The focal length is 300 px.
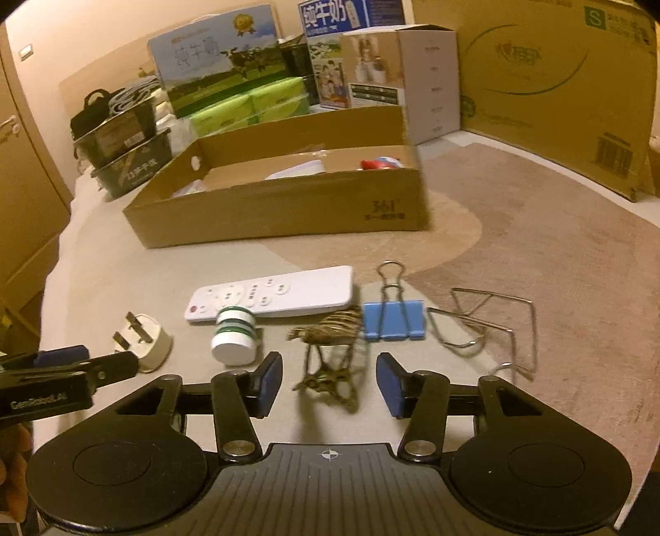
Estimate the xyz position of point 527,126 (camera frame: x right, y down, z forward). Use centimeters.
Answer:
(29.5, -23.7, 34.7)

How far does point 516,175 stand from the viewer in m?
0.33

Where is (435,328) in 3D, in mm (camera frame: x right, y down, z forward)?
(74, 30, 207)

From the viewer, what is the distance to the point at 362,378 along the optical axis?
0.630 feet

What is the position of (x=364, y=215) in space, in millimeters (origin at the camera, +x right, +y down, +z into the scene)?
(31, -64, 276)

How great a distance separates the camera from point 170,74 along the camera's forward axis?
1.485ft

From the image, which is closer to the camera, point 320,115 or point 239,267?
point 239,267

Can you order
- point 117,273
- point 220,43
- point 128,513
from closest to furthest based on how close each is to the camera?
1. point 128,513
2. point 117,273
3. point 220,43

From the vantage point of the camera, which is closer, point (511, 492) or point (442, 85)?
point (511, 492)

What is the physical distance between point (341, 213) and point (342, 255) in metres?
0.04

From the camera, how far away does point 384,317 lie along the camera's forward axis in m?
0.20

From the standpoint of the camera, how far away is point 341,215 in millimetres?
280

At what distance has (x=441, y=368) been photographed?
186 mm

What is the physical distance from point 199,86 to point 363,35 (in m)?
0.37

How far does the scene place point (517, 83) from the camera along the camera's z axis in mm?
313

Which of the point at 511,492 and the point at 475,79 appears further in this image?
the point at 475,79

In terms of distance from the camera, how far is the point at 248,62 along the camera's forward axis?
0.53 meters

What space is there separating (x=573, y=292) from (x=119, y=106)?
1432mm

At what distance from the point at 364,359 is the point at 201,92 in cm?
62.4

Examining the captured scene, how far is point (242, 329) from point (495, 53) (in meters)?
0.49

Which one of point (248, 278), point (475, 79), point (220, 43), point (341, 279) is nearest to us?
point (341, 279)

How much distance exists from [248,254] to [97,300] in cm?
21.4

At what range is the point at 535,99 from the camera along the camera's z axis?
305mm
